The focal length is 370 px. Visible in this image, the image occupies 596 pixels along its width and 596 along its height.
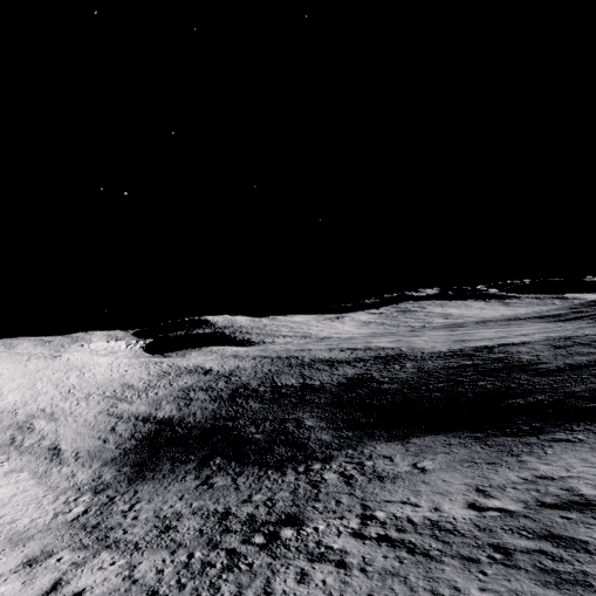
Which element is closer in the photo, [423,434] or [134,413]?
[423,434]

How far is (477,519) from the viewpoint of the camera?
14.4 metres

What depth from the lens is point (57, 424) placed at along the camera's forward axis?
53.7 m

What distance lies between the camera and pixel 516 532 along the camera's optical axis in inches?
499

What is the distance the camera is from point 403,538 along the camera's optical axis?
46.1 ft

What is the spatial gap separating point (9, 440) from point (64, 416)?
920cm

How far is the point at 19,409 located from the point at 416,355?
228 feet

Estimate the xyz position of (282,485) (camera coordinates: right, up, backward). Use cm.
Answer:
(-117, -1385, -2636)

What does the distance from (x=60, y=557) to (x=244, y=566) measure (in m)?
12.5

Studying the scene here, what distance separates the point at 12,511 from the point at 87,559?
18775mm

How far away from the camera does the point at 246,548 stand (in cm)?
1618

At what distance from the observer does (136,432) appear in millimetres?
52356

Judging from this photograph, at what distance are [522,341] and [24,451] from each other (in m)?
77.8

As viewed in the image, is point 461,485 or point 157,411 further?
point 157,411

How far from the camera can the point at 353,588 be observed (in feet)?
36.0

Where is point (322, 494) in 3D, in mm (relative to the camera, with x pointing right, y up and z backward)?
(1466, -12304, -22392)

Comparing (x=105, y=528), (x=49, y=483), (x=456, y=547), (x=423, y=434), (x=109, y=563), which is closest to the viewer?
(x=456, y=547)

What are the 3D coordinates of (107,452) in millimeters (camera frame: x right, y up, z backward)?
(-25287, -20662, -46768)

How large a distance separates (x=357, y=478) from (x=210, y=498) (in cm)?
1138

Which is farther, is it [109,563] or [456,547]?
[109,563]

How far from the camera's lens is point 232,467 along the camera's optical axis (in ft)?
112

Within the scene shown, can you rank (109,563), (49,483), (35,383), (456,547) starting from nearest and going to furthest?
(456,547)
(109,563)
(49,483)
(35,383)

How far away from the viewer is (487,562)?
36.3ft
